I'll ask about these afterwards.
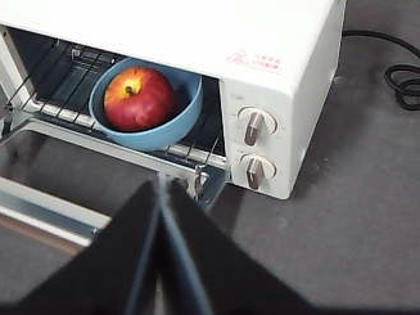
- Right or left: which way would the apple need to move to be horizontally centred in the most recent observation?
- right
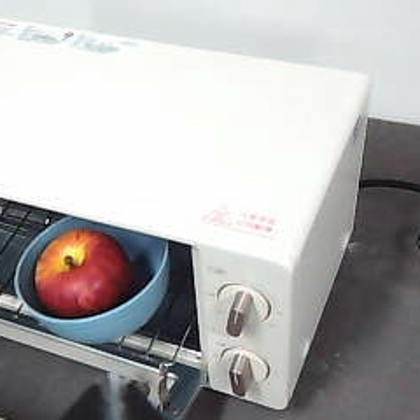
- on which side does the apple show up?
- left
